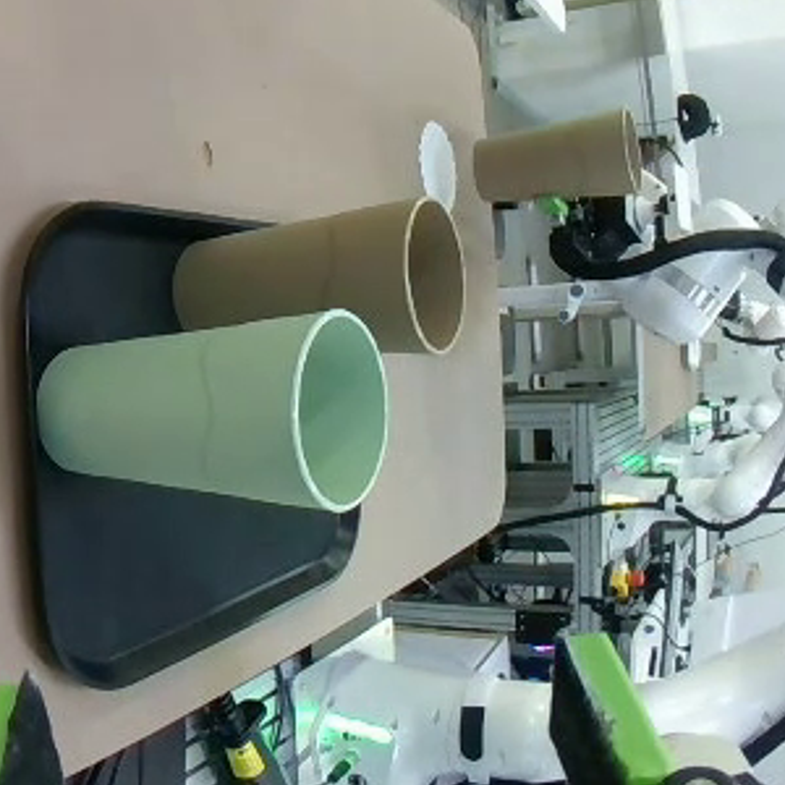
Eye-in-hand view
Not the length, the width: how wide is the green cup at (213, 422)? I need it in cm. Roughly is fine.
Roughly 7 centimeters
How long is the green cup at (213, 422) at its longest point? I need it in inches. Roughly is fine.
Roughly 7 inches
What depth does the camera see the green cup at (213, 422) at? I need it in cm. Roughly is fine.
Roughly 40 centimeters
